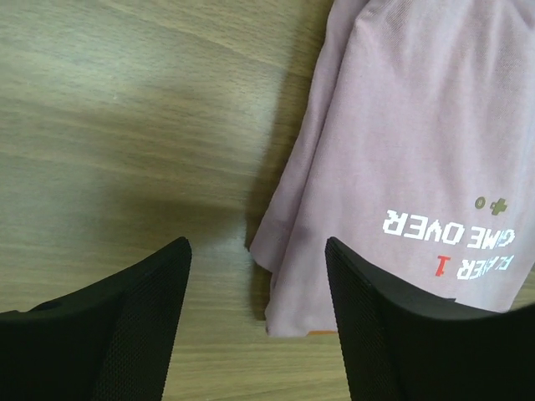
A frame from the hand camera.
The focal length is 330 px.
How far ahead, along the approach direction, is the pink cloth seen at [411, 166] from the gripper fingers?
0.043 m.
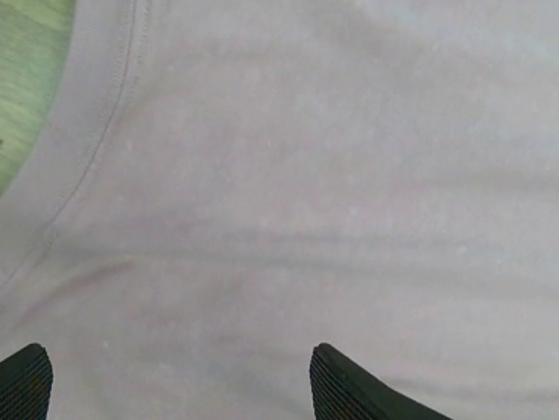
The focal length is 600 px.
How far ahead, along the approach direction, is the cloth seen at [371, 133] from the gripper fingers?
0.121 m.
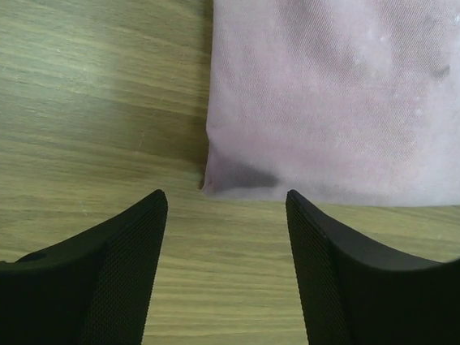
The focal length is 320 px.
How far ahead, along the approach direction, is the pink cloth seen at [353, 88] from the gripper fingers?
0.045 m.
